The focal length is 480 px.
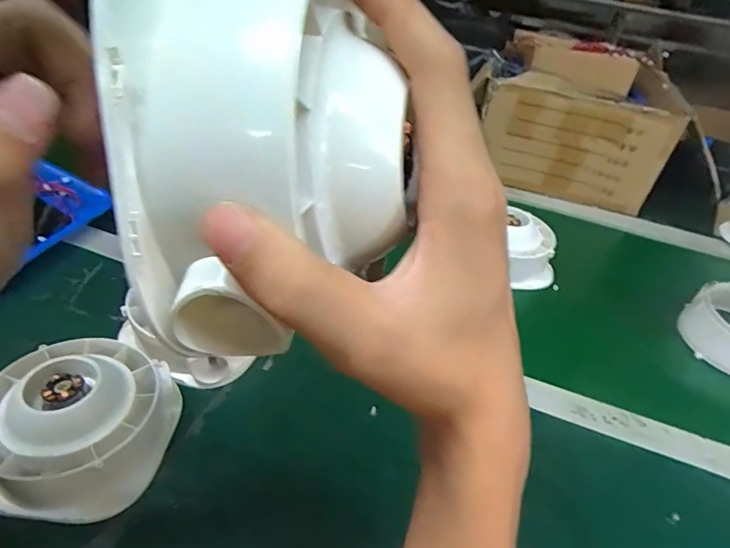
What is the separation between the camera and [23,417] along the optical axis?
33.6 cm

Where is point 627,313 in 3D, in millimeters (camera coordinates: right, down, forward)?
(473, 72, 865)

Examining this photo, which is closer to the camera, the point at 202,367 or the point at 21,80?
the point at 21,80

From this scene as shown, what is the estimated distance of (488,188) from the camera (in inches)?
5.87

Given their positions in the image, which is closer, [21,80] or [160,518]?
[21,80]

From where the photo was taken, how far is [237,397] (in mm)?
441

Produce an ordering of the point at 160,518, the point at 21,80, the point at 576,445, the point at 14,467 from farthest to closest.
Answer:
the point at 576,445
the point at 160,518
the point at 14,467
the point at 21,80

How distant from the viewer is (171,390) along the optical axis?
1.360 ft

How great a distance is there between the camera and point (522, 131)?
2.492 ft

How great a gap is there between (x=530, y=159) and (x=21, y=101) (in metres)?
0.754

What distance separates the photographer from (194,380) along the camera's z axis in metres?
0.446

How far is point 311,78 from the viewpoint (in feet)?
0.419

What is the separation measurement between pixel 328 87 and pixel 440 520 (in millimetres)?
152

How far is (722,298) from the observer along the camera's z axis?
60.1 cm

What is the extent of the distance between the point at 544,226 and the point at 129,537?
588 millimetres

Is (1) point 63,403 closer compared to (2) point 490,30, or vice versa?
(1) point 63,403

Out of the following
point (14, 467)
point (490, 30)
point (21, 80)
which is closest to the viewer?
point (21, 80)

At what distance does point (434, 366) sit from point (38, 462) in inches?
12.78

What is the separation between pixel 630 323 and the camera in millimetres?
869

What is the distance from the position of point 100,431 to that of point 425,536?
27.3cm

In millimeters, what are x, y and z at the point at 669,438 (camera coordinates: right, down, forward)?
(289, 157, 455)

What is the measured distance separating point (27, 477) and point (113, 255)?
311 mm

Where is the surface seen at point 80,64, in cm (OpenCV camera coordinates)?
(-10.5, -7.7, 17.7)
